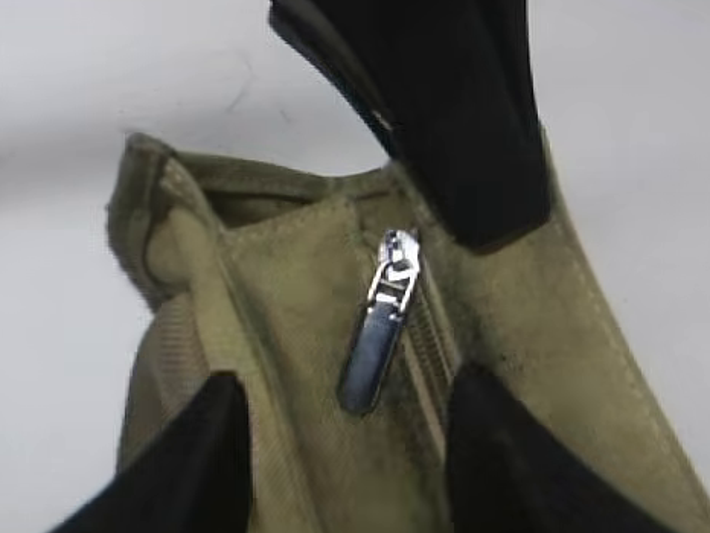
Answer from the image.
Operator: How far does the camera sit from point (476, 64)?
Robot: Point (476, 64) sits about 0.181m away.
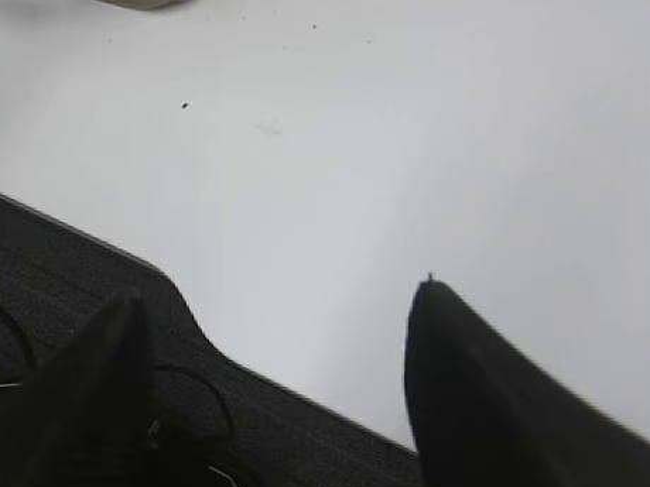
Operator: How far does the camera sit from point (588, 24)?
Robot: Point (588, 24) sits about 0.368m away.
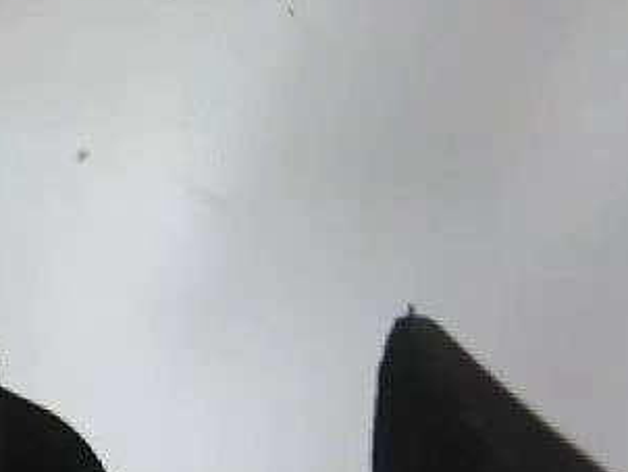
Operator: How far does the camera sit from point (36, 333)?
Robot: Point (36, 333) sits about 0.331m away.
